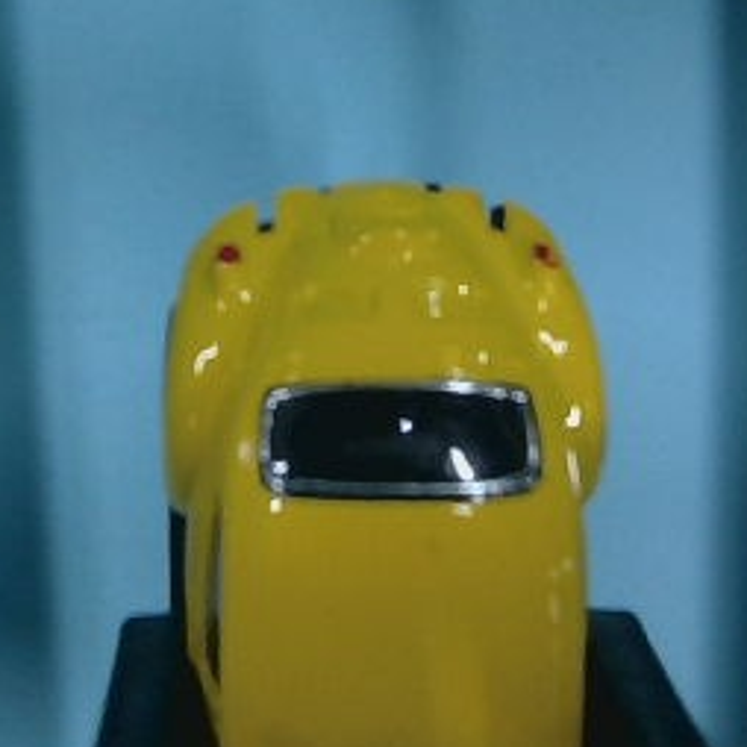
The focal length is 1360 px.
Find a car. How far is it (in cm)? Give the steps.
Position in the image: (383, 377)
Edge pixels: (180, 544), (583, 544)
Apparent span = 583 - 180 = 403 px
True span ≈ 4.1 cm
Depth = focal length * true span / apparent span = 1360 * 4.1 / 403 = 13.8 cm
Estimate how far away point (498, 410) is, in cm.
13.3
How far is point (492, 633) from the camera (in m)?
0.130
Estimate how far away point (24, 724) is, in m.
0.213
